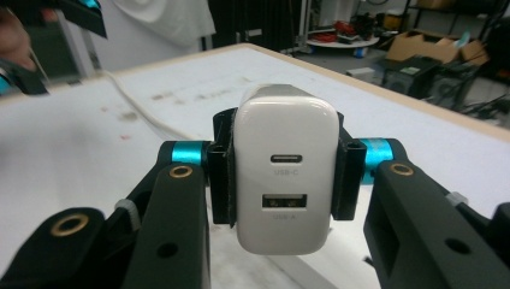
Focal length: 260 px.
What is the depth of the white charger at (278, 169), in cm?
9.1
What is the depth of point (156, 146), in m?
0.314
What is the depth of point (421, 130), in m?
0.332
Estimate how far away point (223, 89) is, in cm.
44.6
